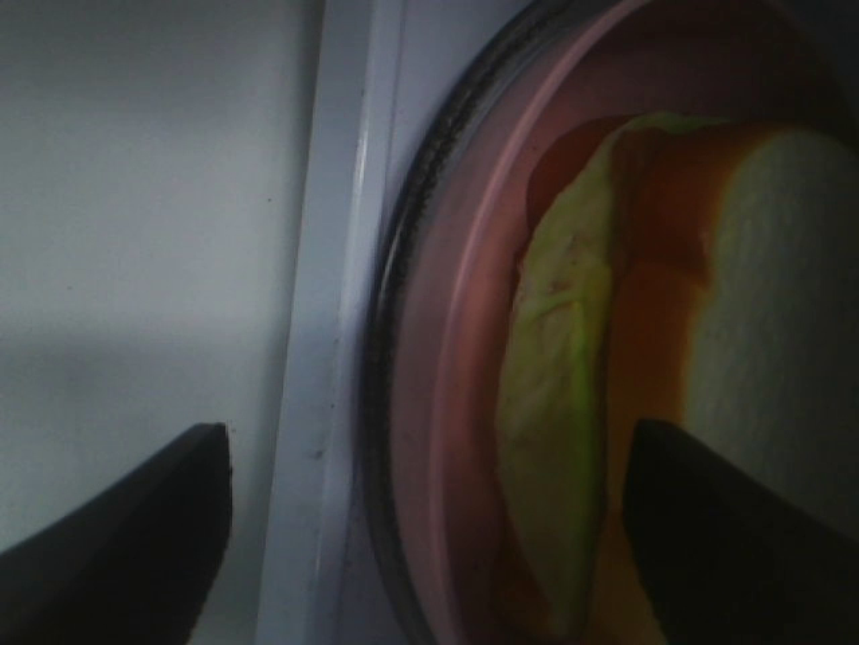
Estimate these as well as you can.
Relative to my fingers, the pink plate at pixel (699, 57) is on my right.
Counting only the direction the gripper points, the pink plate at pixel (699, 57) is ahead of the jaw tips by 10 cm.
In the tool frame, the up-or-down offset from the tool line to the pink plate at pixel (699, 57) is 7 cm up.
